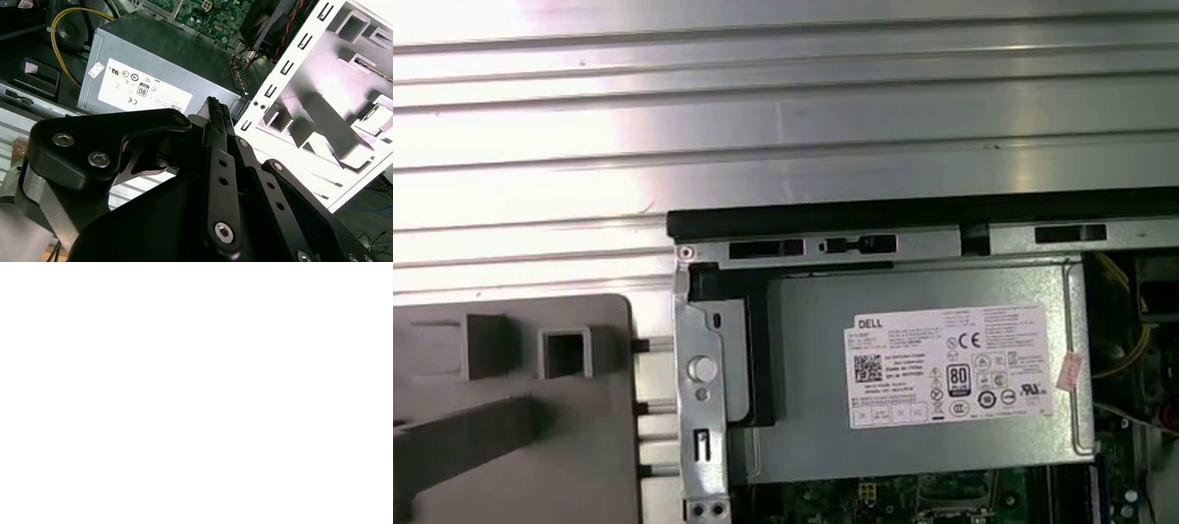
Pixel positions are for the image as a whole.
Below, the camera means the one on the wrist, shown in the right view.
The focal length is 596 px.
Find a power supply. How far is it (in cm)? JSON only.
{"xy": [924, 371], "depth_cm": 22.4}
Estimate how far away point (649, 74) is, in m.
0.39
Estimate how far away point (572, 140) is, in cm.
38.4
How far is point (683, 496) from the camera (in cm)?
20.6
